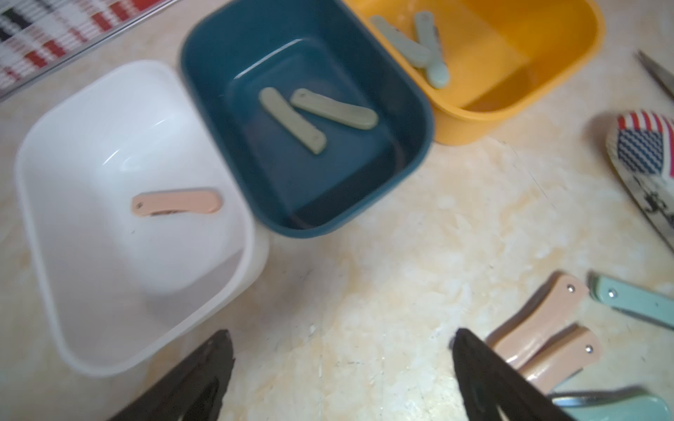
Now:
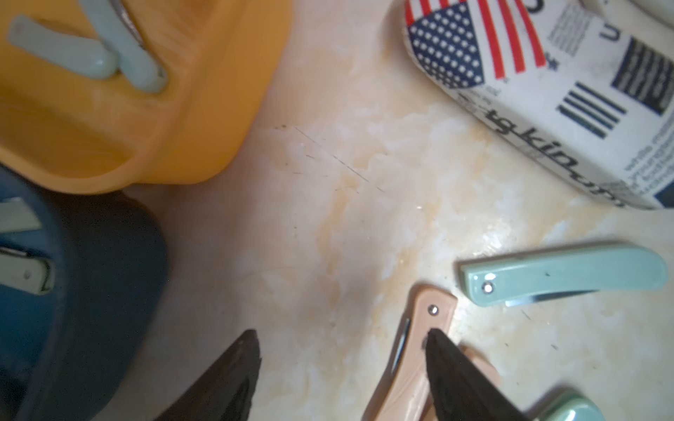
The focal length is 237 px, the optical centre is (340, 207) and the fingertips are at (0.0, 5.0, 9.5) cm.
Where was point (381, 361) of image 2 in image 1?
[516, 306]
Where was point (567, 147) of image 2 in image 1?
out of view
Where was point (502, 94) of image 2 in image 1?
[669, 185]
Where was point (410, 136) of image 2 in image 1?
[583, 187]
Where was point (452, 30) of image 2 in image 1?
[649, 142]
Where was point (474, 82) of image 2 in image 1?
[653, 172]
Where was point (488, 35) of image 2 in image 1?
[671, 154]
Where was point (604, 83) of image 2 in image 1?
out of view
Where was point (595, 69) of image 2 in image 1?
out of view
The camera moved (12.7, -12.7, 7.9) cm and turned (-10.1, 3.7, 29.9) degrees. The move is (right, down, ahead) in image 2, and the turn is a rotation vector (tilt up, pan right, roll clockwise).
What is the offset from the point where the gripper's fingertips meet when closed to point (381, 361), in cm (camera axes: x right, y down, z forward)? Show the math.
Match in image 1: (516, 306)
Lens distortion: small
Without the rotation = (516, 306) rotated by (10.1, -3.7, -29.9) degrees = (504, 170)
Disparity in y = 170 - 361 = -191 px
Pixels from centre = 170 - 207 = -37 px
Depth = (focal length · move down - pixels from centre · move ahead) / disparity = (237 · (-12.7) - (-37) · 7.9) / (-191) = (-3009.9 - (-292.3)) / (-191) = -2717.6 / (-191) = 14.2 cm
Right of the camera ≈ 2.5 cm
Down from the camera ≈ 8.6 cm
Offset = (right, down, depth) - fingertips = (2.5, 8.6, 14.2) - (0.0, 5.0, 9.5) = (2.5, 3.6, 4.7) cm
Would closing now pinch that exact spot? no
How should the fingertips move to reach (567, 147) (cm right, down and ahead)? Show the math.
Match in image 1: out of view, so can't triangulate
Estimated depth ≈ 10.9 cm
Right of the camera ≈ 10.5 cm
Down from the camera ≈ -2.6 cm
Offset = (right, down, depth) - fingertips = (10.5, -2.6, 10.9) - (0.0, 5.0, 9.5) = (10.5, -7.6, 1.4) cm
Would closing now pinch that exact spot? no
